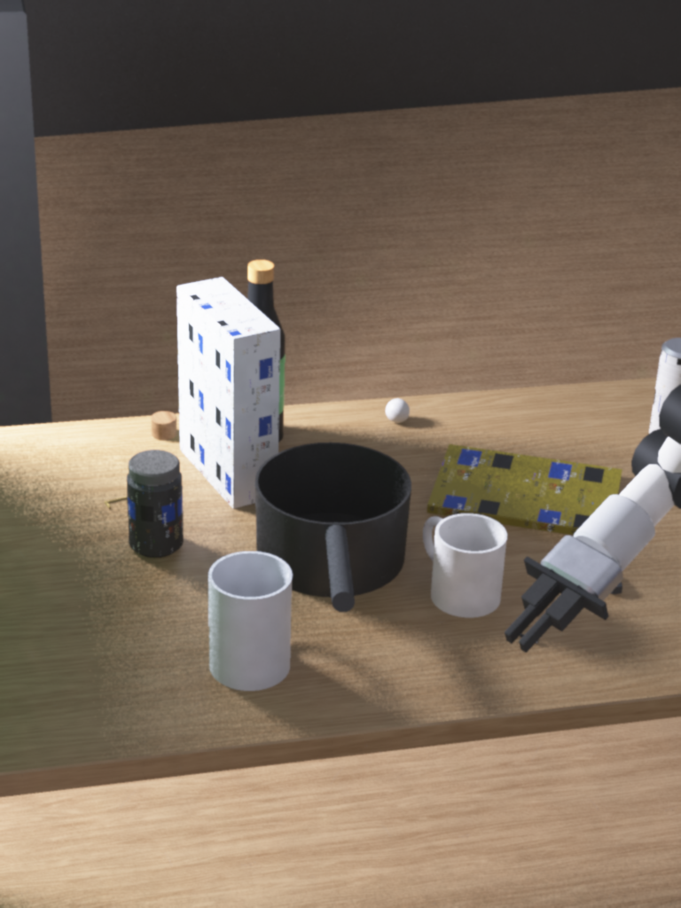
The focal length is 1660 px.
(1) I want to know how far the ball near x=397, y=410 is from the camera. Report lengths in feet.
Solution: 6.9
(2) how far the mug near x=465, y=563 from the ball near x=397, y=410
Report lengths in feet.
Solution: 1.3
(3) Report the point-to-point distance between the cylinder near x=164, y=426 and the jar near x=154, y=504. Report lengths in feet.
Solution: 0.9
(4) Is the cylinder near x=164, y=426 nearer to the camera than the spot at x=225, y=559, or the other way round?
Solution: spot at x=225, y=559
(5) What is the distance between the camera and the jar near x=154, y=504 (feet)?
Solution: 5.9
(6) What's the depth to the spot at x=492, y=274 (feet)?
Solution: 14.4
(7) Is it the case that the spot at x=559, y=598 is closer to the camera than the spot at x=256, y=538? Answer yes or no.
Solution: yes
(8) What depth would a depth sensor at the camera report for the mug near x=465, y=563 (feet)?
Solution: 5.6
